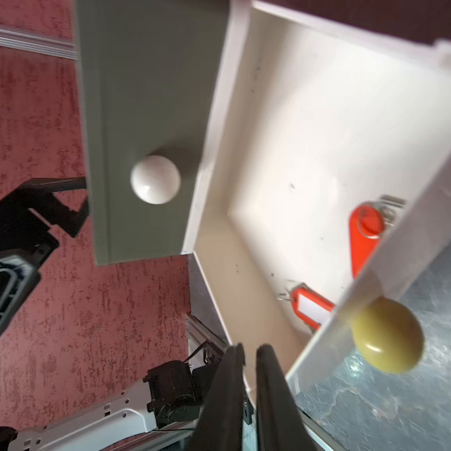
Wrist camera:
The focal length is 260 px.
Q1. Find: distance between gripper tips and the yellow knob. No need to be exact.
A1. 62 mm

